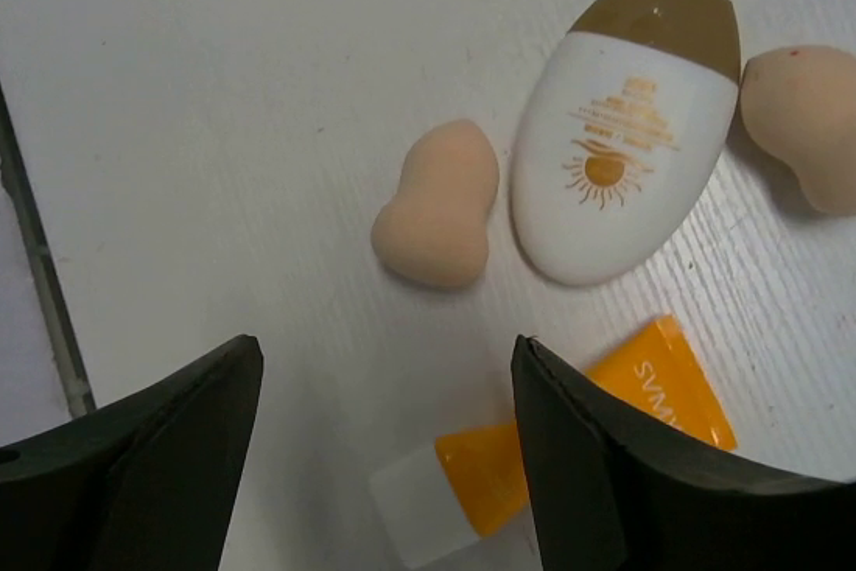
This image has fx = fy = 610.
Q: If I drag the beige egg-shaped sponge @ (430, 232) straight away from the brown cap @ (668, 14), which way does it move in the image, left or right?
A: left
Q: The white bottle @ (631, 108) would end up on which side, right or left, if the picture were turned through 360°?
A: right
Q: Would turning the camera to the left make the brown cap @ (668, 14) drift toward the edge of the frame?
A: yes
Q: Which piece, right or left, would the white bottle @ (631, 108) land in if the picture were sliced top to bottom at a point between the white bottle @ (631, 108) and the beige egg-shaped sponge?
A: right
